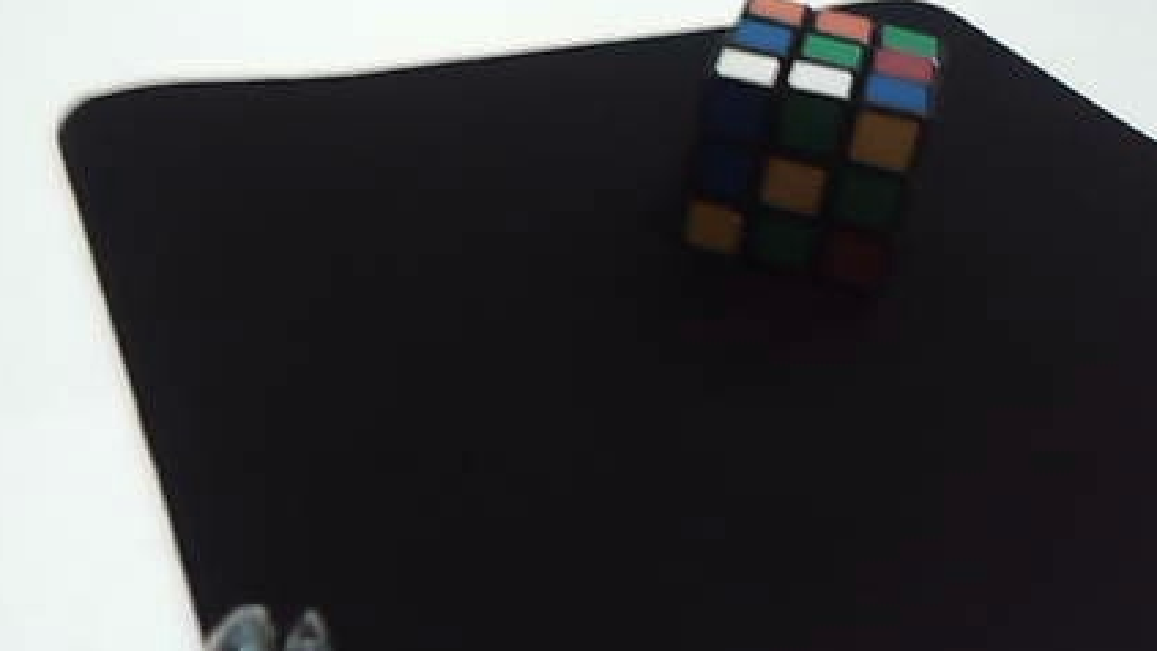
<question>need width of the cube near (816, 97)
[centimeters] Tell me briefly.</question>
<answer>A grasp on the cube near (816, 97) requires a jaw opening of about 6 centimeters.</answer>
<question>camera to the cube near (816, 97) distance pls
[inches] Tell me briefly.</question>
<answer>The depth of the cube near (816, 97) is 13 inches.</answer>
